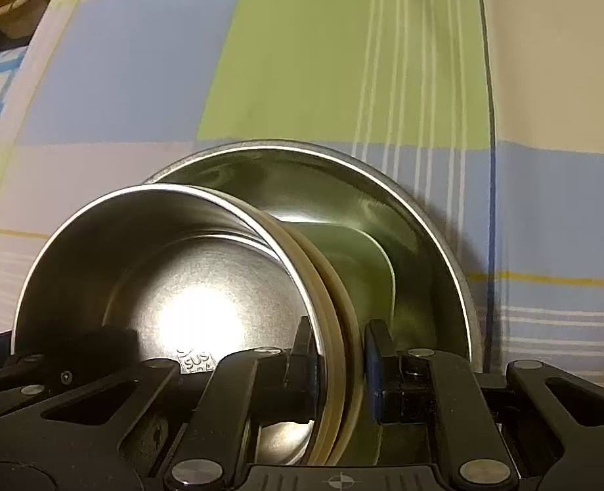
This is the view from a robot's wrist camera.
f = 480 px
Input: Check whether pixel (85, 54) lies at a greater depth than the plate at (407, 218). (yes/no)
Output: Yes
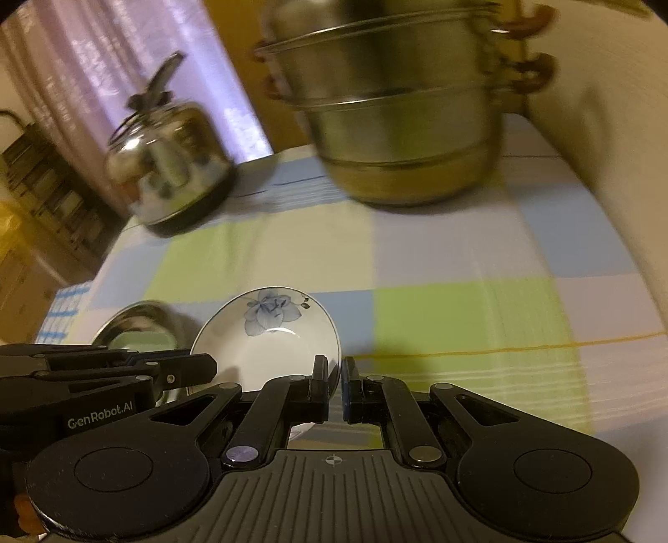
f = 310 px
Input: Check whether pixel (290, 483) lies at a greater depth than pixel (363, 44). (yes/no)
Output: No
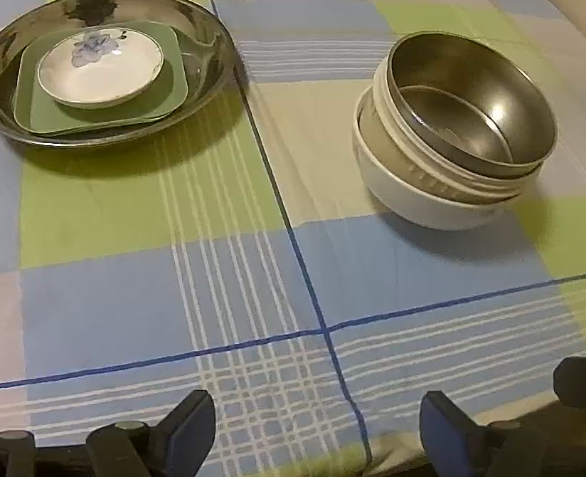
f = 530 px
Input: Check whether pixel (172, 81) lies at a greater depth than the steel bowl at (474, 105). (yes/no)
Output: Yes
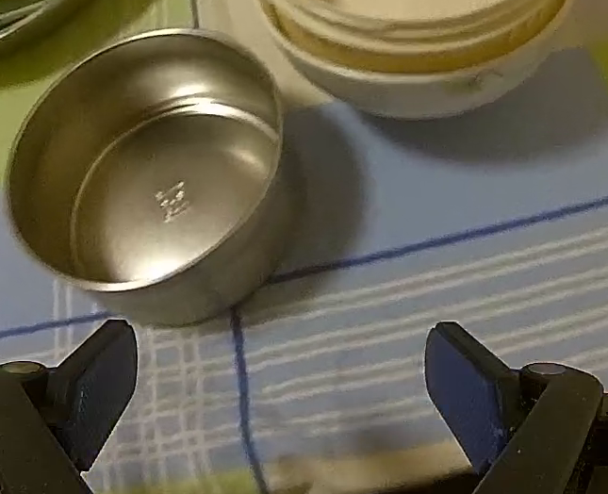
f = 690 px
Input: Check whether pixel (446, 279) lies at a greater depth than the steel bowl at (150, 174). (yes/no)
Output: No
